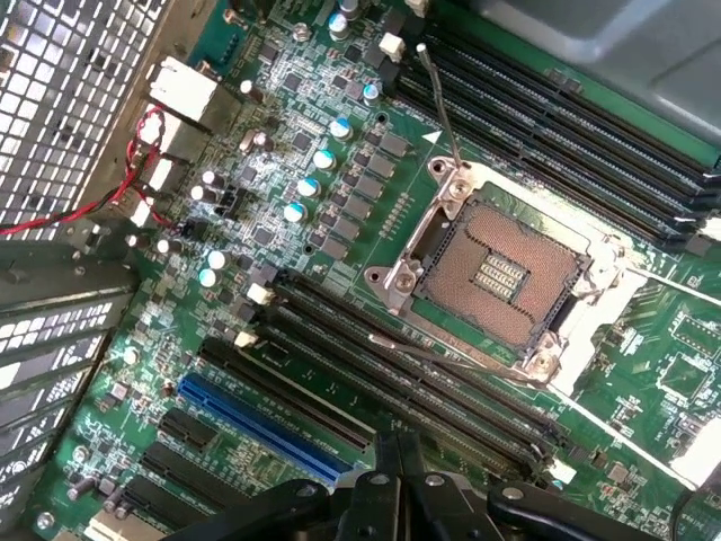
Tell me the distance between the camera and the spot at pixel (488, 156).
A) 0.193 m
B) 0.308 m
A
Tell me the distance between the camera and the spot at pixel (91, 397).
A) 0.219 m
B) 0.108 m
A
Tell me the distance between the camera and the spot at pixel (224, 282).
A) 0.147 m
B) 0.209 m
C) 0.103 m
B
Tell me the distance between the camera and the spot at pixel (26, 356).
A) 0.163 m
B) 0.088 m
A
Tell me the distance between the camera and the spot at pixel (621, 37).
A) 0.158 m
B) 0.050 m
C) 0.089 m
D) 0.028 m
A
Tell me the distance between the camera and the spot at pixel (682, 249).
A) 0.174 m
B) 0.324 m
A
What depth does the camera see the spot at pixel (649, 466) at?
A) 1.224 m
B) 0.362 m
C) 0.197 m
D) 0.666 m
C
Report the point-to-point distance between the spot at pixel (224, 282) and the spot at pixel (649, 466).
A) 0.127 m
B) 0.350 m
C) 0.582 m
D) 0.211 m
D
